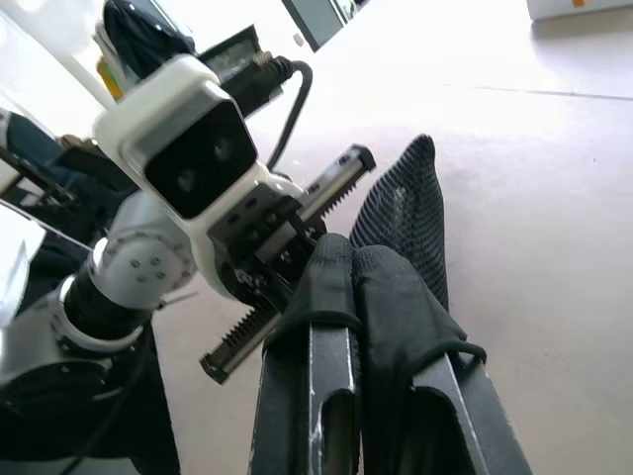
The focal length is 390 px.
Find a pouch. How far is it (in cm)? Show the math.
Location: (406, 213)
Endpoints: (353, 225), (443, 221)
Size in the image = √((443 − 353)² + (225 − 221)²) = 90 px
Real size ≈ 4.8 cm
Distance = focal length × real size / size in the image = 390 × 4.8 / 90 = 20.8 cm
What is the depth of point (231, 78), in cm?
15.2
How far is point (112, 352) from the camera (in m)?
0.273
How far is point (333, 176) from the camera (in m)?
0.166
